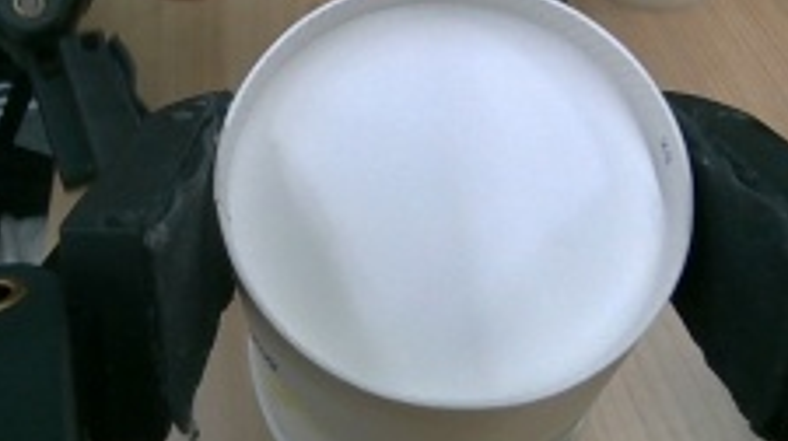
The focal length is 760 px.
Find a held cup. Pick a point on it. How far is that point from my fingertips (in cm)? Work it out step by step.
Where the fingertips would meet: at (439, 166), depth ≈ 11.2 cm
Held cup: at (453, 197), depth ≈ 8.5 cm
Ahead = object depth - fingertip depth = 8.5 - 11.2 = -2.7 cm
Right of the fingertips ≈ -0.1 cm
Down from the fingertips ≈ 0.2 cm
Total distance = √(ahead² + right² + down²) = √((-2.7)² + (-0.1)² + 0.2²) = 2.7 cm
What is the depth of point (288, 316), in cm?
7.8
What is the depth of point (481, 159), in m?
0.087
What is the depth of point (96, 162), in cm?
12.0
